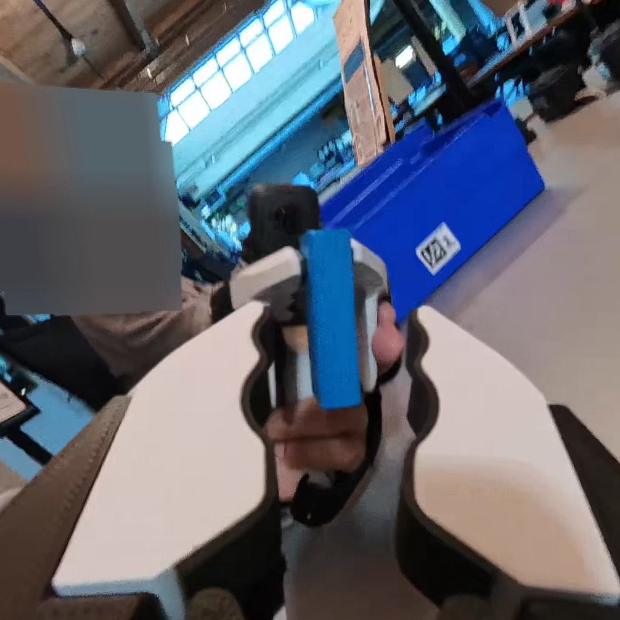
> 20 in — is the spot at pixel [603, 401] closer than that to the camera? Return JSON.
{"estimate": true}
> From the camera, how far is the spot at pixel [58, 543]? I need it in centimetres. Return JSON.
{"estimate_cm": 6.8}
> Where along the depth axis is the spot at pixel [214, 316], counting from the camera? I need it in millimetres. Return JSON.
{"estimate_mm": 251}
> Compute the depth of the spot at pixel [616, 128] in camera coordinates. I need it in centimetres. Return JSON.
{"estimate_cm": 49.9}
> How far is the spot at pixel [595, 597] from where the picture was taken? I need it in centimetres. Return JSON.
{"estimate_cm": 5.8}
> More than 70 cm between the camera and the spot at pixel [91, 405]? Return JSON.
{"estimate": true}
